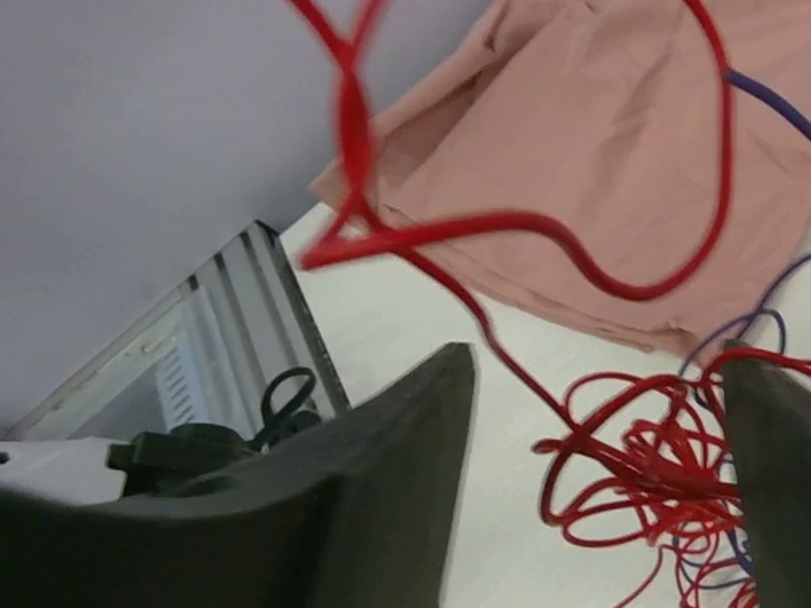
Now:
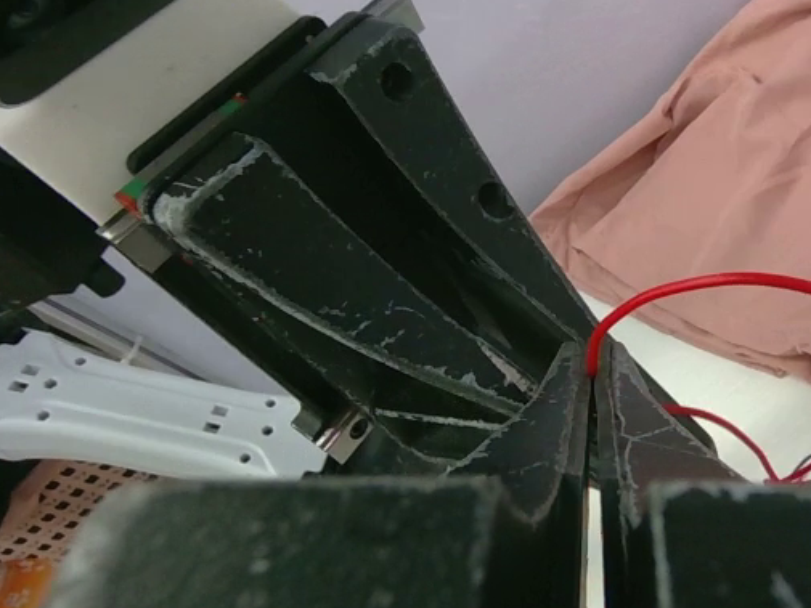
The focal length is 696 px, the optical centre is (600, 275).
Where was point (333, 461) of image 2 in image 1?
hidden
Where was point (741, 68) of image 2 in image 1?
out of view
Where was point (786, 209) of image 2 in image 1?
[635, 159]
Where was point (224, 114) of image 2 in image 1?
moved
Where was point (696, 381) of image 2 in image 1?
[551, 360]
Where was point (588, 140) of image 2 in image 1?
[390, 72]
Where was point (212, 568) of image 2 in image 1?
on the gripper
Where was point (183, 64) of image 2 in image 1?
out of view
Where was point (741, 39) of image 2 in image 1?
out of view
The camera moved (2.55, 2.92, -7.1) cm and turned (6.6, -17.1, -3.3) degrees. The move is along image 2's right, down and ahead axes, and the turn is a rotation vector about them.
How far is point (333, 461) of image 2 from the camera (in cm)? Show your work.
Same point in image 1: hidden, so can't triangulate
Depth by eye ≈ 40.1 cm
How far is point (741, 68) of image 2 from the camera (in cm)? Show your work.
Same point in image 1: out of view, so can't triangulate
Depth by eye ≈ 61.0 cm
